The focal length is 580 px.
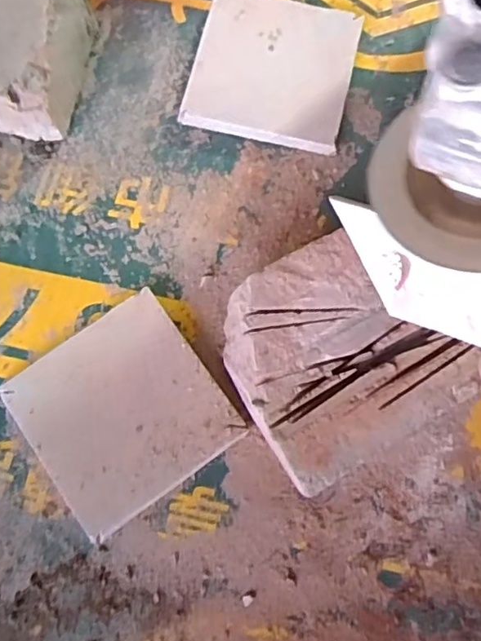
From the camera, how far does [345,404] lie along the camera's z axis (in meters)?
0.28

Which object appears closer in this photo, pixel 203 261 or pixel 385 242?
pixel 385 242

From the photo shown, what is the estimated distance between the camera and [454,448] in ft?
1.03

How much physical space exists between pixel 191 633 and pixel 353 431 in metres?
0.13

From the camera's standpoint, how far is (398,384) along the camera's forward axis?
0.28 metres

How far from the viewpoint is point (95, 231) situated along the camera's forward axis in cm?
34.9

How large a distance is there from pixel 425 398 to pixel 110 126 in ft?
0.82

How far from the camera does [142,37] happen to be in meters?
0.38

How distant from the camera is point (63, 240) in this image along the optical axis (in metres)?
0.35

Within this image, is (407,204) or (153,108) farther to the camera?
(153,108)

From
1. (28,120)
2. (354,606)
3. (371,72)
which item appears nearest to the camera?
(354,606)

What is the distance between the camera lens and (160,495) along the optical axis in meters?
0.31

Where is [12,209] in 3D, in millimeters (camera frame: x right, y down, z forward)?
(-139, -68, 352)

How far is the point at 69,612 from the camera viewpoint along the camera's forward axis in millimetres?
297

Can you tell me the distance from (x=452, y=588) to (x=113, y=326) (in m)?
0.22

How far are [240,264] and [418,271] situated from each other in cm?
11.1

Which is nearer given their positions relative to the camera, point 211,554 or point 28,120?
point 211,554

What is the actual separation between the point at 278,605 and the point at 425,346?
5.94 inches

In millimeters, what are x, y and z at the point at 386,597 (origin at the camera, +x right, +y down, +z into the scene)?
(74, 140, 298)

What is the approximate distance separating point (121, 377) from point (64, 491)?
2.55 inches

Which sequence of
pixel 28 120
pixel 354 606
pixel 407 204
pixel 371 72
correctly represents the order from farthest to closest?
pixel 371 72 > pixel 28 120 > pixel 354 606 > pixel 407 204

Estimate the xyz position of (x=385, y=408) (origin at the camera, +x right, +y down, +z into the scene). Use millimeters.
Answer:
(68, 42, 276)

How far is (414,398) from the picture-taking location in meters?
0.28
